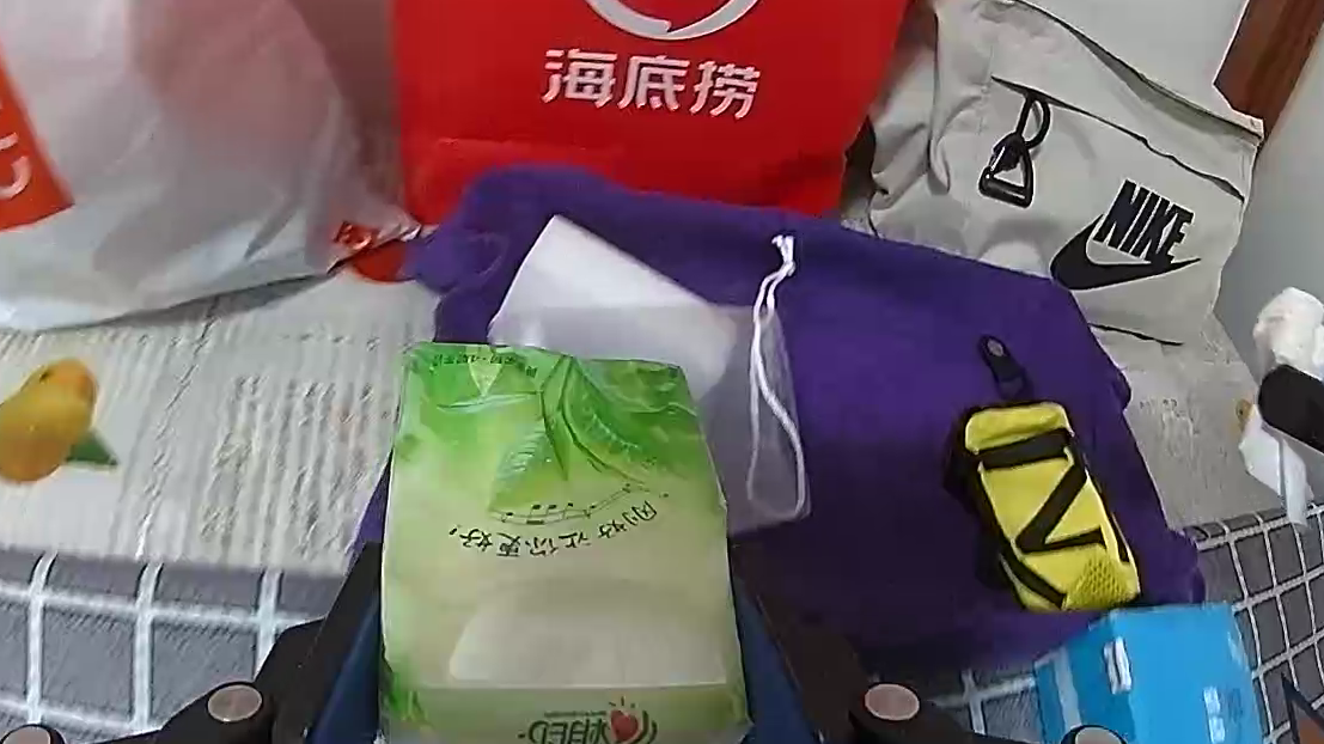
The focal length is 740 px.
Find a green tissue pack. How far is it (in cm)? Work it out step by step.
Pixel: (556, 587)
Edge pixels: (382, 582), (728, 582)
Size in pixels = 728 − 382 = 346 px
Actual size ≈ 5.2 cm
Depth = focal length × actual size ÷ size in pixels = 740 × 5.2 ÷ 346 = 11.1 cm
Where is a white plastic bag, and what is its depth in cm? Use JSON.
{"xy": [84, 102], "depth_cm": 19.0}
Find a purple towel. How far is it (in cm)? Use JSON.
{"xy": [888, 323], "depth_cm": 34.9}
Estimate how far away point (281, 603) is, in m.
0.216
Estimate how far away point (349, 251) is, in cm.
33.8
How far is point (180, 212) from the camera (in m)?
0.252
